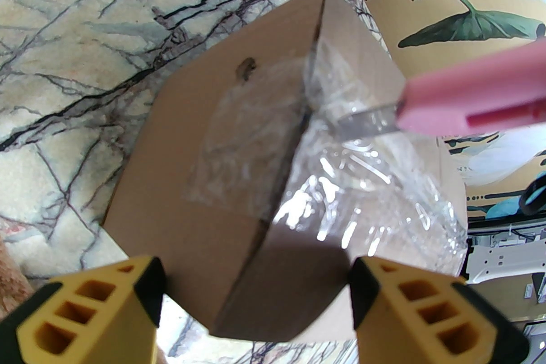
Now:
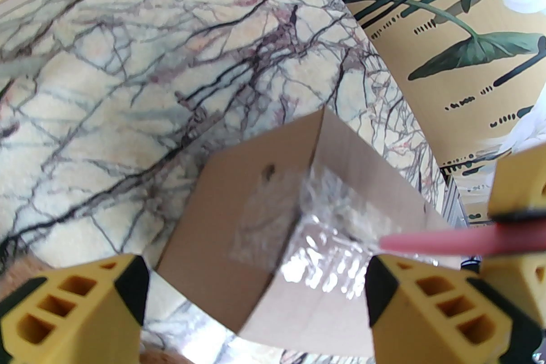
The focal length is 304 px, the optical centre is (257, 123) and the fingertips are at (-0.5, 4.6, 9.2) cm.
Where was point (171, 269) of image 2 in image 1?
[117, 221]
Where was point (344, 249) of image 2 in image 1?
[365, 180]
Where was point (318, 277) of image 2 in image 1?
[331, 223]
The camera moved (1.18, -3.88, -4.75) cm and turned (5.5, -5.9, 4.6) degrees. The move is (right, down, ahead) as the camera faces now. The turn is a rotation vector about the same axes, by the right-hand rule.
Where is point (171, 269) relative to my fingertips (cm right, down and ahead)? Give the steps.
Same point in image 1: (117, 221)
Lens distortion: too large to triangulate
Depth ≈ 21.9 cm
Right of the camera ≈ -7.1 cm
Down from the camera ≈ 12.0 cm
From the fingertips = (right, down, depth) - fingertips = (-7.1, 12.0, 21.9) - (-0.5, 4.6, 9.2) = (-6.6, 7.4, 12.7) cm
Between the fingers? no
